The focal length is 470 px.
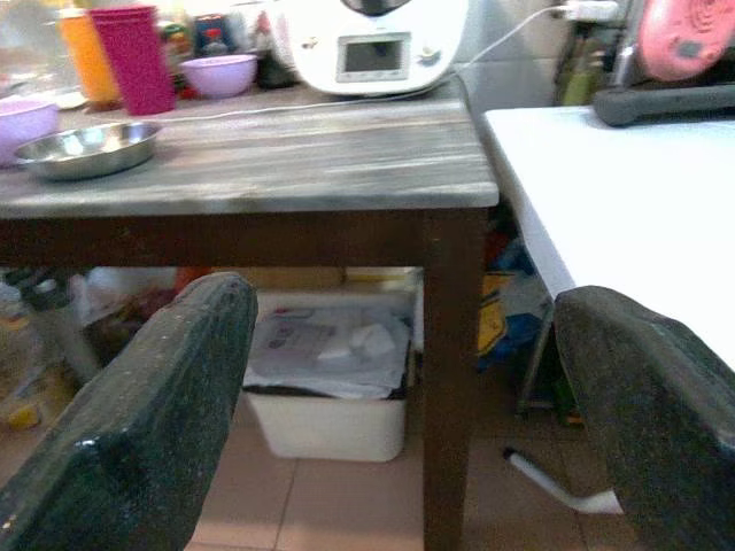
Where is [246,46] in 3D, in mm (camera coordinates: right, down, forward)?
(-253, -466, 993)

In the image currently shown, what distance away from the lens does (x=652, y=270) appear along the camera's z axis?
0.914 ft

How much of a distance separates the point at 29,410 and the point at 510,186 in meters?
1.273

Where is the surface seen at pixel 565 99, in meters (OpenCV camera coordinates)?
(0.384, -0.322, 0.901)

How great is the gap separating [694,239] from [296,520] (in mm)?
875

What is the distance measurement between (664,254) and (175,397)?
315mm

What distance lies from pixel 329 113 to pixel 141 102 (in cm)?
34.7

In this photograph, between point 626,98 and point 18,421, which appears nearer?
point 626,98

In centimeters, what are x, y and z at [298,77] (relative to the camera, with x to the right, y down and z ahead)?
(-14.1, -39.3, 97.5)

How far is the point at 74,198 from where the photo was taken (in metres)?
0.464

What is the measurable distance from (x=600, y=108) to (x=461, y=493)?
56.5cm

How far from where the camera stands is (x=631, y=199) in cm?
37.4

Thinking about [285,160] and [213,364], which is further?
[285,160]

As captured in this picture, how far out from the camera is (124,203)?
454mm

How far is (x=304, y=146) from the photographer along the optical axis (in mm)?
559

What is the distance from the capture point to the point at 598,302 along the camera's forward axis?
0.088 metres

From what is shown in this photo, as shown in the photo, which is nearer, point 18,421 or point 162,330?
point 162,330

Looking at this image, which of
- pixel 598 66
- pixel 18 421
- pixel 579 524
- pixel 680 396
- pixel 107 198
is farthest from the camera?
pixel 18 421

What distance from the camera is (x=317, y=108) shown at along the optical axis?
74.8 centimetres

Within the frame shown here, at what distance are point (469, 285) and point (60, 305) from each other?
1.065 metres

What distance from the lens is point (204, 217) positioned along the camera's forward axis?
0.457 m

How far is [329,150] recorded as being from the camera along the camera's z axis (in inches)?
21.18

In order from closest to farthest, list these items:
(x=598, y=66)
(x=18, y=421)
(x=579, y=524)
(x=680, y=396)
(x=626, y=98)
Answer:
(x=680, y=396) → (x=626, y=98) → (x=598, y=66) → (x=579, y=524) → (x=18, y=421)
